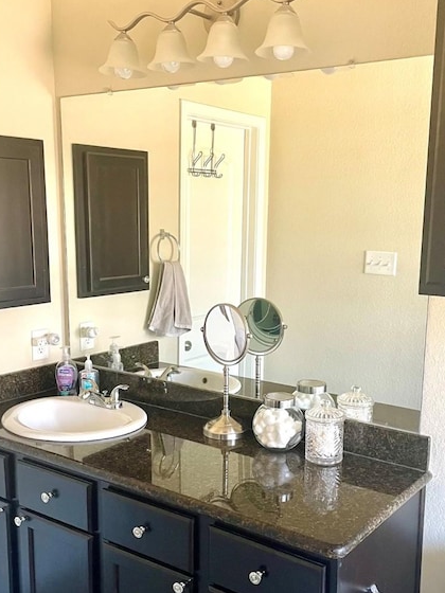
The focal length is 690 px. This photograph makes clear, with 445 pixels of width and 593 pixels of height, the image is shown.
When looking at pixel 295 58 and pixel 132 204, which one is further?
pixel 132 204

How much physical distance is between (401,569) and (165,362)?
3.59ft

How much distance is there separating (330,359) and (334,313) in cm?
14

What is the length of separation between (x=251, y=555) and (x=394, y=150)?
1.13 meters

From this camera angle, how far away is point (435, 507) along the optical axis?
1870 millimetres

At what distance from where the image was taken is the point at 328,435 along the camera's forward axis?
1896mm

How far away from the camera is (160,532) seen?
1778mm

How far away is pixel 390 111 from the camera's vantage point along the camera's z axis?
1919 mm

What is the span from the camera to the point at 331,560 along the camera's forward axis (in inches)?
58.5

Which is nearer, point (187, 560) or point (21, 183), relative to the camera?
point (187, 560)

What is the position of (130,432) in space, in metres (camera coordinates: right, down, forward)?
(-0.29, 0.43, 2.17)

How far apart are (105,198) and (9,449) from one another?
99 centimetres

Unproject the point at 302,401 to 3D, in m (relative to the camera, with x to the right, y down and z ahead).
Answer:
(0.24, 0.31, 2.03)

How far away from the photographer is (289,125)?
214 centimetres

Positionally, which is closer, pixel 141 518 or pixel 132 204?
pixel 141 518

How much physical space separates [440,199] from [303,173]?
26.9 inches

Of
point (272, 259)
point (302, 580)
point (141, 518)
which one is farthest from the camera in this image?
point (272, 259)

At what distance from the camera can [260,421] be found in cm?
201

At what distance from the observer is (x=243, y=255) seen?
2.28 meters

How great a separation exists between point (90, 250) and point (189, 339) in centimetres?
55

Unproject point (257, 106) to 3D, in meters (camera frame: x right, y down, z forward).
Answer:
(0.11, -0.58, 2.18)

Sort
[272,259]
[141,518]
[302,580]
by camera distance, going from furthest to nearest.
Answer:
[272,259] > [141,518] > [302,580]

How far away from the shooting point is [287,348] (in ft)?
7.15
